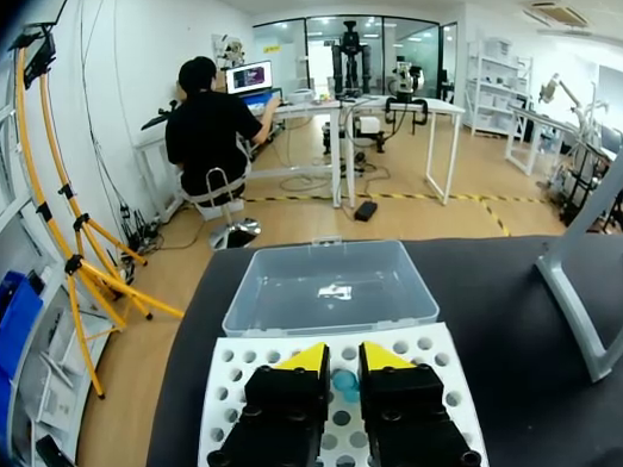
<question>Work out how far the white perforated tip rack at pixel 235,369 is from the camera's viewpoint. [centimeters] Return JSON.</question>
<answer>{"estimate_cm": 11.2}</answer>
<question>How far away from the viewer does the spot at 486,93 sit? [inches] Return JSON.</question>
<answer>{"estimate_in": 118.0}</answer>
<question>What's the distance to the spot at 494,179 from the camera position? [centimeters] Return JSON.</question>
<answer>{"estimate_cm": 203.0}</answer>
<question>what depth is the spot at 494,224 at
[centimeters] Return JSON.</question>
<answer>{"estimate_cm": 146.6}</answer>
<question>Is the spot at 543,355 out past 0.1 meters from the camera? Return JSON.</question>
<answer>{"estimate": true}</answer>
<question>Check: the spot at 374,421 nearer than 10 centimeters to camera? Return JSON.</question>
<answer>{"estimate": true}</answer>
